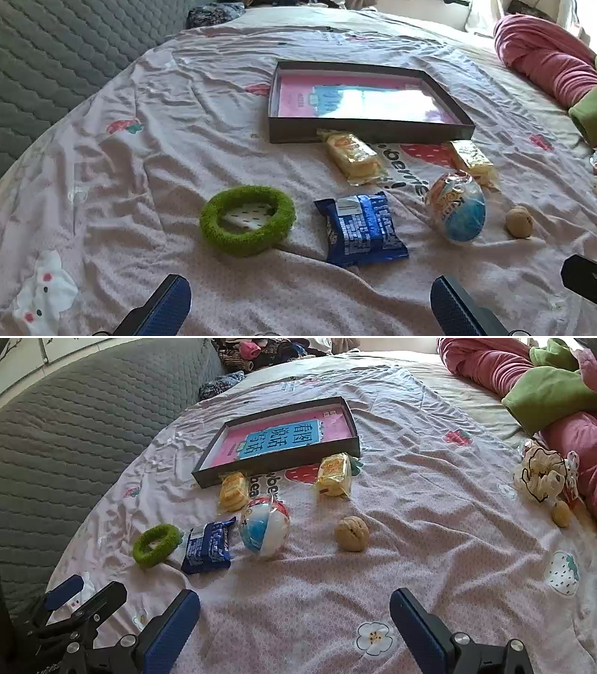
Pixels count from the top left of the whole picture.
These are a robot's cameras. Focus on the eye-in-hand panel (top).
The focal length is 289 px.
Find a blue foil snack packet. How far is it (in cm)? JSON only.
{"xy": [361, 229], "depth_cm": 23.4}
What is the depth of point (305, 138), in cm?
36.7
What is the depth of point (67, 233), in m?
0.220
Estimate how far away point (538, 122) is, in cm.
48.9
